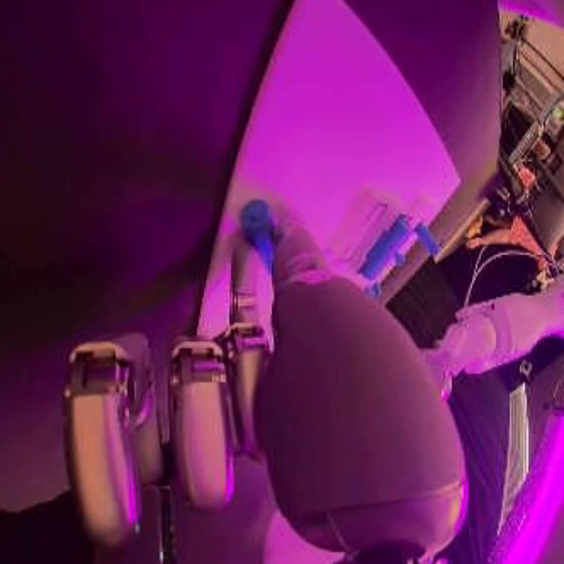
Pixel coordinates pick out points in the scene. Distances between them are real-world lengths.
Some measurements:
spatial distance pixel (x=447, y=136) to pixel (x=440, y=99) ... 6.0 centimetres.
measured depth of pixel (x=389, y=187) ... 18.1 centimetres.
proximity winner pixel (x=182, y=186) vs pixel (x=430, y=97) ... Pixel (x=182, y=186).
3D dist pixel (x=328, y=162) to pixel (x=182, y=186) ... 7.8 centimetres.
pixel (x=349, y=94) distance to camera ... 9.7 centimetres.
depth to pixel (x=328, y=162) ... 12.3 centimetres.
more distant: pixel (x=440, y=99) or pixel (x=447, y=136) ... Pixel (x=447, y=136).
